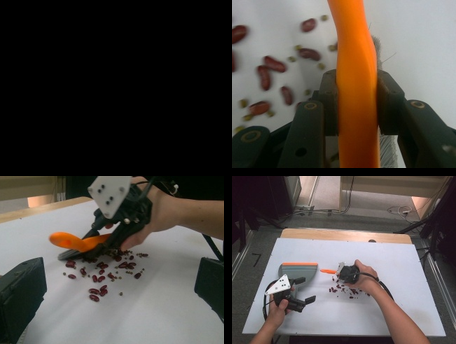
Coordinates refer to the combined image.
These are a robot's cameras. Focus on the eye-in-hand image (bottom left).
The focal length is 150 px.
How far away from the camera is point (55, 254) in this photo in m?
0.302

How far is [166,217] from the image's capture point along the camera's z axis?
0.864 ft

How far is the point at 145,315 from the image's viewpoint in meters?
0.225

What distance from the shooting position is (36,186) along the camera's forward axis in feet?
4.973

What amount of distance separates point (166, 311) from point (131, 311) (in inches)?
2.29

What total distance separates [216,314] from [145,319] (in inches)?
4.85

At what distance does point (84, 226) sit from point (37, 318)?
0.962 feet

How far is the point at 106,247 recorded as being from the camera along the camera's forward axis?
0.853ft

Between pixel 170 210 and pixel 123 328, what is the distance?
0.668ft

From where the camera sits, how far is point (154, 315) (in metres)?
0.228

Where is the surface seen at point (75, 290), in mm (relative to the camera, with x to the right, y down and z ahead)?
(-59, 48, 239)

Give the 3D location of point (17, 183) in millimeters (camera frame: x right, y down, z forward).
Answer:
(-877, -714, 1359)

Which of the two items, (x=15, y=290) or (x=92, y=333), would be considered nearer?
(x=15, y=290)

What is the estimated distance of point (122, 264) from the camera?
0.310 meters

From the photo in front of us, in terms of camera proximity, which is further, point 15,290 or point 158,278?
point 158,278

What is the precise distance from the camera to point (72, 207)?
54.4 centimetres

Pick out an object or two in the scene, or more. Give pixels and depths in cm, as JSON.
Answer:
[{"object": "brush", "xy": [75, 242], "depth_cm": 22.8}]

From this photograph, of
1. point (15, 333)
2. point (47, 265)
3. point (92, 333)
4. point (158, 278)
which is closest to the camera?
point (15, 333)
